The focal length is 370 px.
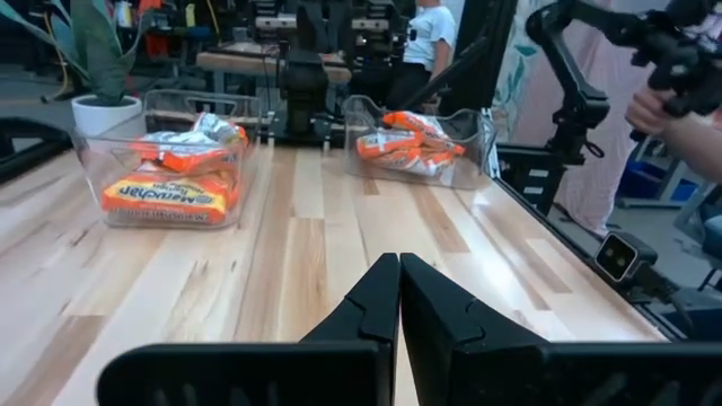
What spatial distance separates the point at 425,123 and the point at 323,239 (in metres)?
0.310

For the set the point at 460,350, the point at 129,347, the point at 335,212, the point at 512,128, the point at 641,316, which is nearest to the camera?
the point at 460,350

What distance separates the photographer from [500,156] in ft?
2.655

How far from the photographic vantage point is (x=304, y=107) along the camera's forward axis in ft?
2.334

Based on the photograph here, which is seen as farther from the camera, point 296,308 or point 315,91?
point 315,91

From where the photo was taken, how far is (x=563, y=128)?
2.702 feet

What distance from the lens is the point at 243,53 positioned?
208.2 cm

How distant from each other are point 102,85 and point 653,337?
784 mm

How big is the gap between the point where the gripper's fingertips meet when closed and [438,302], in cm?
3.7

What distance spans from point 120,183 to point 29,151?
24.9cm

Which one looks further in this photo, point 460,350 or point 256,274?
point 256,274

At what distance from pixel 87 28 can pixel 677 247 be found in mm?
3204

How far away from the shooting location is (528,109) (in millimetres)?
3114

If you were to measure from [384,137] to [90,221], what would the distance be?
422mm

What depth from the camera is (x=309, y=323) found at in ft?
1.023

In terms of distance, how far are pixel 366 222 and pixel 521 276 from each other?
0.199 m

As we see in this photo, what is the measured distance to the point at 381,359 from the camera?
37 millimetres

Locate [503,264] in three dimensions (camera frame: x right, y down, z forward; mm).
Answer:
(163, 69, 428)

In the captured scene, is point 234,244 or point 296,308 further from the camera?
point 234,244

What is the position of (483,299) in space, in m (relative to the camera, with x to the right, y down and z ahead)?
(0.119, 0.094, 0.366)

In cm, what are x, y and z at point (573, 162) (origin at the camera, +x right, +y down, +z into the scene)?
(47.9, -9.9, 83.1)

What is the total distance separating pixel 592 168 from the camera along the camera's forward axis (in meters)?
2.470

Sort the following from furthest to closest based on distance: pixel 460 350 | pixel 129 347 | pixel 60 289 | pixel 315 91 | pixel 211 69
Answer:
pixel 211 69
pixel 315 91
pixel 60 289
pixel 129 347
pixel 460 350

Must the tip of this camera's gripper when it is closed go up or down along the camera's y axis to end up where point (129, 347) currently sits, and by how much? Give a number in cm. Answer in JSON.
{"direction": "down", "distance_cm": 8.5}

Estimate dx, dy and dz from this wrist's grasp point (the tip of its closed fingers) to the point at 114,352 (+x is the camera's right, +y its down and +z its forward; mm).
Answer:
(-191, 87, 152)

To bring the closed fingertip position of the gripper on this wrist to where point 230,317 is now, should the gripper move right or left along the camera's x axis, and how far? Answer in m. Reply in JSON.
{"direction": "left", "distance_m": 0.123}

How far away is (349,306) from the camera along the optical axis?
7.1cm
